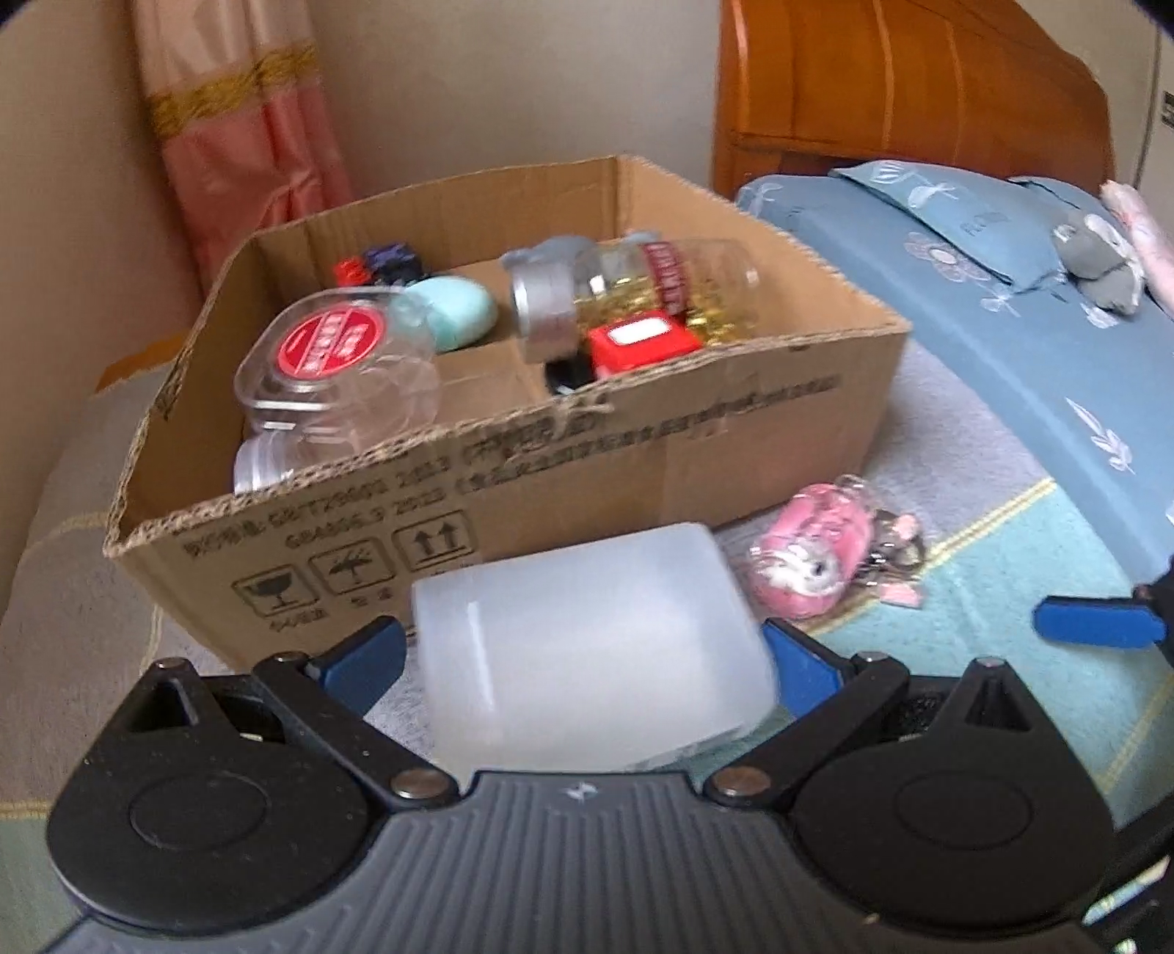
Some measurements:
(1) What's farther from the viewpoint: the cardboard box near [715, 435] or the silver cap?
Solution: The silver cap sits farther back.
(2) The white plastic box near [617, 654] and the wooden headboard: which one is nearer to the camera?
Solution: The white plastic box is nearer.
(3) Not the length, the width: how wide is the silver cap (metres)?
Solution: Maybe 0.021m.
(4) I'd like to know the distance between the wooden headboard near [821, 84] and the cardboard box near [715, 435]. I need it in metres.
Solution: It comes to 1.008m.
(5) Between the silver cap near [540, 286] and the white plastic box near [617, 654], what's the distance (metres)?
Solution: 0.125m
